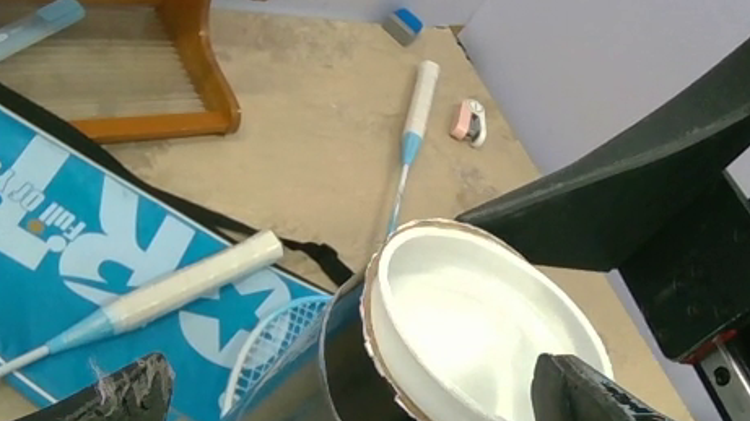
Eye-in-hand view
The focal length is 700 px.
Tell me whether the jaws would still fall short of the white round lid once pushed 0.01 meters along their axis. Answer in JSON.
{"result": true}

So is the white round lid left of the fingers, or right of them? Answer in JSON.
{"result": "right"}

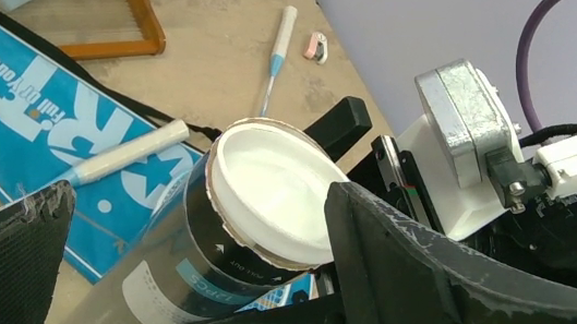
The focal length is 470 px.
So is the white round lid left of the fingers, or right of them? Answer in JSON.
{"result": "right"}

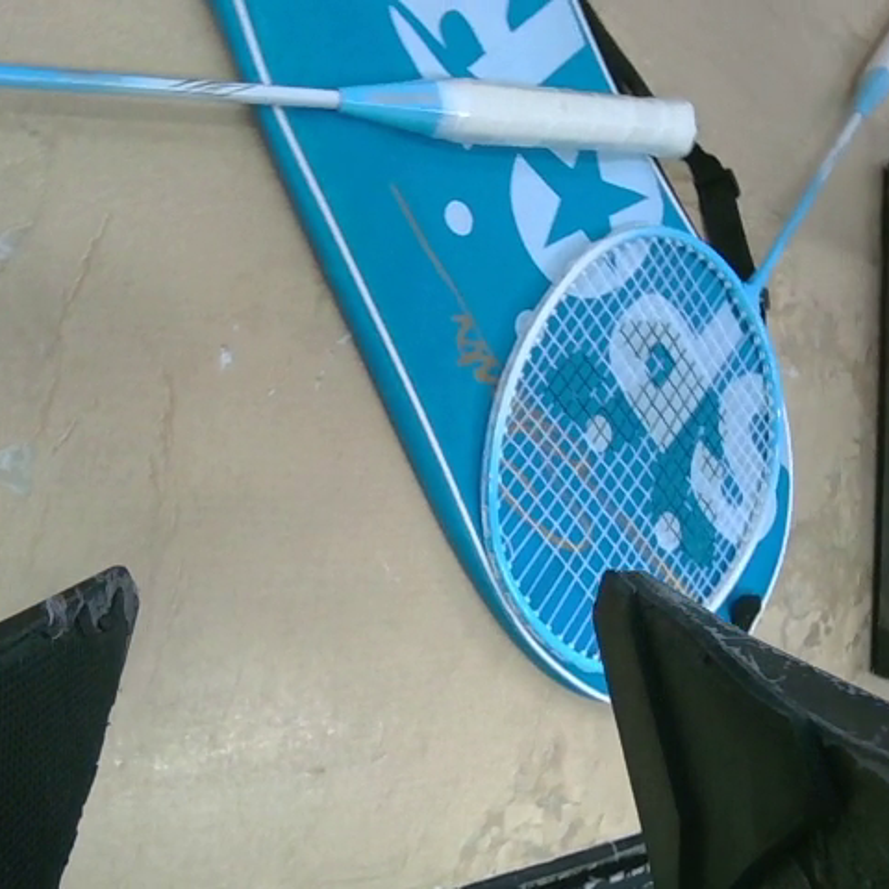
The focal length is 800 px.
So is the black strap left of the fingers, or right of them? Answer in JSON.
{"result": "right"}

